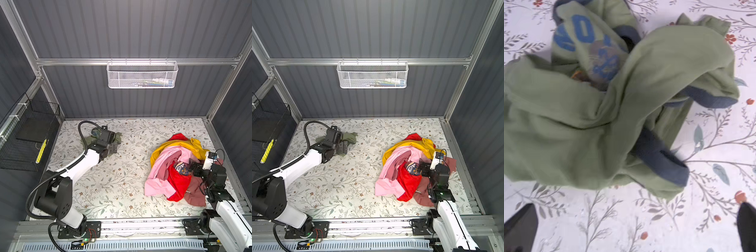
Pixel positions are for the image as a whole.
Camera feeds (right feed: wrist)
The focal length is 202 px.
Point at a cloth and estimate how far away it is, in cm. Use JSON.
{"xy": [597, 112], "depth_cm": 18.8}
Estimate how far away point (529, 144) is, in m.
0.179
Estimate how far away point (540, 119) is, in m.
0.183
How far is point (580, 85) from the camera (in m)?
0.185
